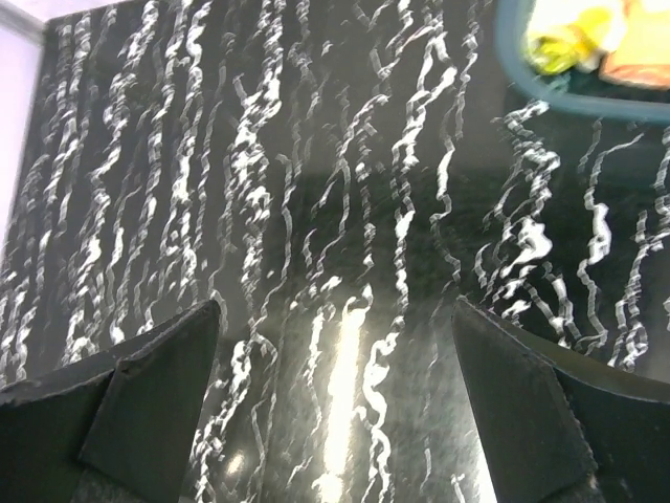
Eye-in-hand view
the orange towel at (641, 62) less than 0.5 m from the end effector fingertips Answer: yep
